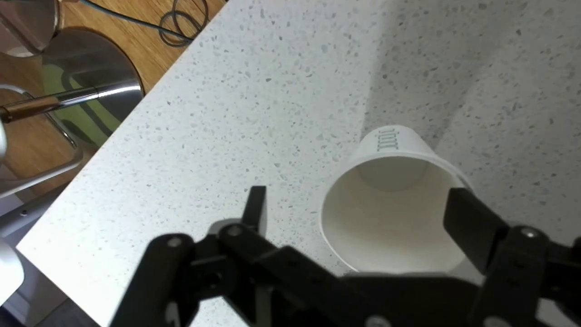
Which of these is closer to the viewer: the point at (115, 260) or the point at (404, 130)?

The point at (404, 130)

Depth estimate for the point at (210, 240), please. A rough figure will do.

Approximately 12 cm

Find the depth of the point at (104, 57). A rough figure will do.

Approximately 125 cm

